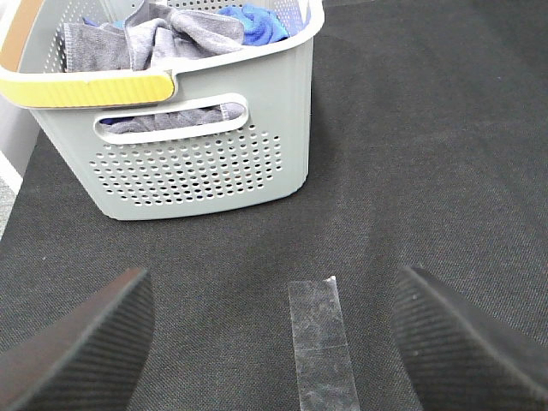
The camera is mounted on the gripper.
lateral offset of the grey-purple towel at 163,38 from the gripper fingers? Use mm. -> Left 114 mm
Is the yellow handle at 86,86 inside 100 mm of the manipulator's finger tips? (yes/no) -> No
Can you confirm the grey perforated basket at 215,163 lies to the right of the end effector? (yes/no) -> No
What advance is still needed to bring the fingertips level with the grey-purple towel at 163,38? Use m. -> ~0.397 m
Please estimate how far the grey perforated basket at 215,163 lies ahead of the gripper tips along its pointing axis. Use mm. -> ~264 mm
